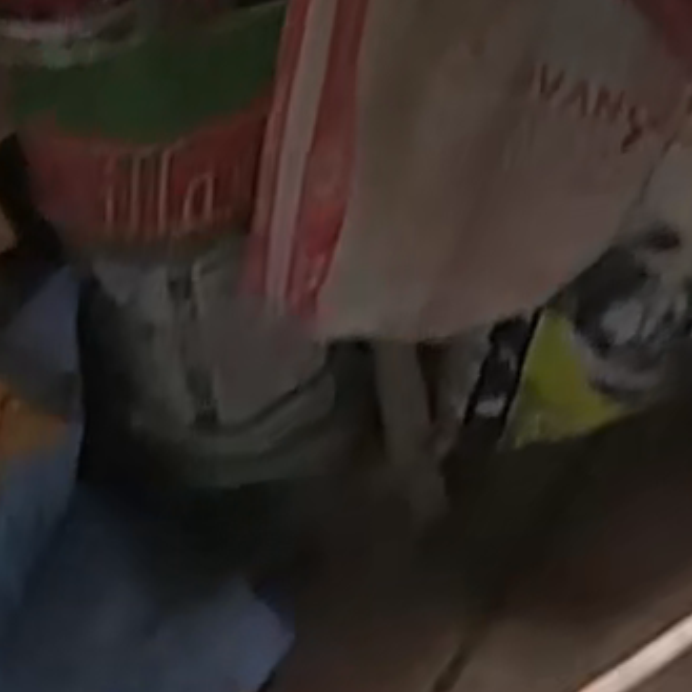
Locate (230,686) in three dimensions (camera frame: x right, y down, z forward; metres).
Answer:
(-0.108, 0.320, 1.401)

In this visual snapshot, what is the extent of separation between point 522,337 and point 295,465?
266mm

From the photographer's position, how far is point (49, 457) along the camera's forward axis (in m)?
1.233

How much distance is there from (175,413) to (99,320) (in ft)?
0.375

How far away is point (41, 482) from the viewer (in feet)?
4.065

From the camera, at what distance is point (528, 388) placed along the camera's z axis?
1474mm

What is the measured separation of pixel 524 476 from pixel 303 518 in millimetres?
228

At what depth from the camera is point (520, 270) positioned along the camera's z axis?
133.4 centimetres

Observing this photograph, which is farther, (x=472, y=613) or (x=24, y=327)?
(x=472, y=613)

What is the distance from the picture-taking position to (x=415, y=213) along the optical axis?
127.1 cm

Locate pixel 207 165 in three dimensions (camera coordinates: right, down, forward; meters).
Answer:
(-0.110, -0.142, 1.203)

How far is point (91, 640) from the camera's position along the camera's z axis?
134.6 centimetres

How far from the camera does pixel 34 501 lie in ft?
4.081

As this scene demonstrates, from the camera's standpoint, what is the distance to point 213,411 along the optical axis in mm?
1337

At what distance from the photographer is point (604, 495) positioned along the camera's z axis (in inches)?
60.80

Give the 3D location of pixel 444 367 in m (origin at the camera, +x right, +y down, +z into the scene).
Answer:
(0.101, 0.023, 1.577)

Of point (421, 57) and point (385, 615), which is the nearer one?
point (421, 57)

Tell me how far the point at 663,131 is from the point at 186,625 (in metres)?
0.614

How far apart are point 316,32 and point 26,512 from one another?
45.4 centimetres

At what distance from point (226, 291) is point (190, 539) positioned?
0.265 m
